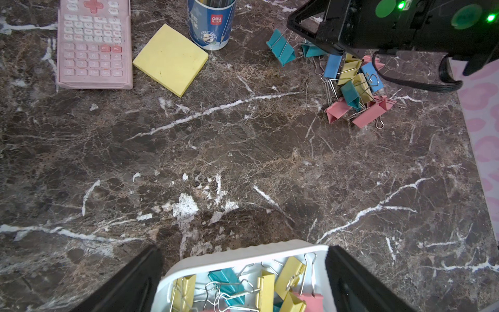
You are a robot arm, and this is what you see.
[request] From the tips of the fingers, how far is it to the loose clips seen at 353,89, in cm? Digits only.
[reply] 32.1
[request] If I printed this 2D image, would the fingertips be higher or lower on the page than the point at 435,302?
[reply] higher
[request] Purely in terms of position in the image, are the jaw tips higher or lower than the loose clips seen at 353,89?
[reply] lower
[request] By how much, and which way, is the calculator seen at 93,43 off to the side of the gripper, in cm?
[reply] left by 19.5
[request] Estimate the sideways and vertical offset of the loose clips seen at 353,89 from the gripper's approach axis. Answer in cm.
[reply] right by 19.0; up by 4.7
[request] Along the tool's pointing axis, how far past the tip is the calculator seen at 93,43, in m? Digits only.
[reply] 0.202
